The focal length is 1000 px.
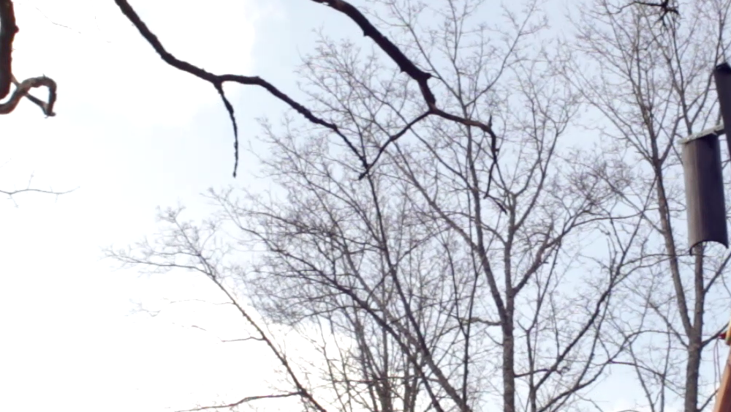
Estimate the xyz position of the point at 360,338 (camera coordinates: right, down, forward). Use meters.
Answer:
(-0.04, 1.29, 9.80)

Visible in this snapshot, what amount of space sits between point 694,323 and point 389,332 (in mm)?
2832

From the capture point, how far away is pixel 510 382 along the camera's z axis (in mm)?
8821

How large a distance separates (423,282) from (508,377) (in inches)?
52.0

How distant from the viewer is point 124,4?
9.18ft

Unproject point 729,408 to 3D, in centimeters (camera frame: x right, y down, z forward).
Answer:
(109, 61, 288)

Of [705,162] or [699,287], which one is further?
[699,287]

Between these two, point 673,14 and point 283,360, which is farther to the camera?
point 283,360

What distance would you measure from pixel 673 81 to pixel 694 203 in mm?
6717

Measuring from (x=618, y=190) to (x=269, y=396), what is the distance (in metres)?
3.67

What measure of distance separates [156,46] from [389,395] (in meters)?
6.96

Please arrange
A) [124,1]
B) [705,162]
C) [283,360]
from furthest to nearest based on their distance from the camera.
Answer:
1. [283,360]
2. [705,162]
3. [124,1]

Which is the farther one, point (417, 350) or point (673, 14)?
point (417, 350)

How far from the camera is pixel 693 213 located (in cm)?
337

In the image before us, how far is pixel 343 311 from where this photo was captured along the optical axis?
9616 mm

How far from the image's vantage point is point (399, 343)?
8.56 meters

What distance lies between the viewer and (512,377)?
883 centimetres

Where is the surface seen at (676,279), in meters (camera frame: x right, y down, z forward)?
(2.92, 0.68, 9.16)

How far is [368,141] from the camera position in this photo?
28.1 feet

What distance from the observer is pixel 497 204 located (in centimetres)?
462

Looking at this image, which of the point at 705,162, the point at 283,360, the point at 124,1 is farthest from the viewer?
the point at 283,360

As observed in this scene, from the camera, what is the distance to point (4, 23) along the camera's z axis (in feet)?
8.90

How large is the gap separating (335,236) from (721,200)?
5673 mm
